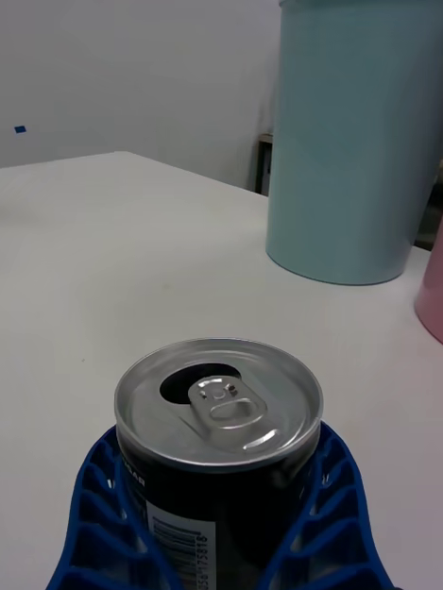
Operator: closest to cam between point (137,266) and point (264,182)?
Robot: point (137,266)
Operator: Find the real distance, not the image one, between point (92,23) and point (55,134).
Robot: 353 mm
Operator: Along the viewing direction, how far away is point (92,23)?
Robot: 1137 mm
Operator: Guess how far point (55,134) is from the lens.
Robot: 1196 mm
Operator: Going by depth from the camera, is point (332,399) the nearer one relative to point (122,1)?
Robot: yes
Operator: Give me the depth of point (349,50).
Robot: 258 mm
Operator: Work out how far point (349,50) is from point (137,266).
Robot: 255 mm
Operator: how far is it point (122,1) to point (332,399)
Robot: 1423 mm
